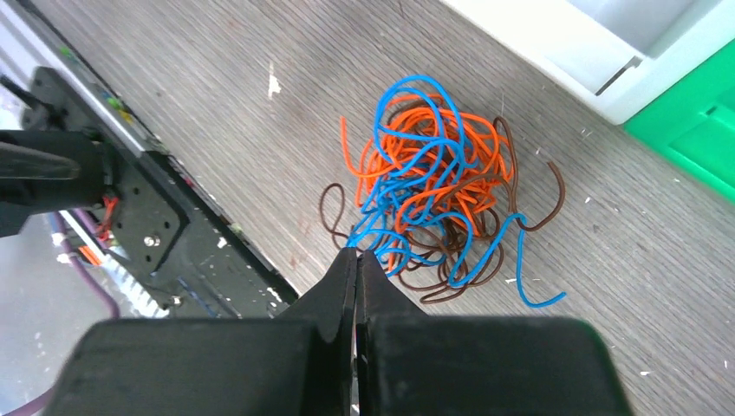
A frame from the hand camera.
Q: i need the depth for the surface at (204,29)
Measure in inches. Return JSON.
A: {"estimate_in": 10.2}
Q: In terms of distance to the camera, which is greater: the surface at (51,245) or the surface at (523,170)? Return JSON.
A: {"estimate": "surface at (51,245)"}
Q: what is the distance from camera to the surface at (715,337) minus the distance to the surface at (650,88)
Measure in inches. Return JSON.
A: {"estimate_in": 1.7}
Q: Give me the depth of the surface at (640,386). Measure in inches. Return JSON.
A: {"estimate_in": 7.6}
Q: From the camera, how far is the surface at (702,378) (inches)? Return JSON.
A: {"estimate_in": 7.2}
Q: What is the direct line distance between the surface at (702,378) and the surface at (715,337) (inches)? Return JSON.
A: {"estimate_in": 0.9}
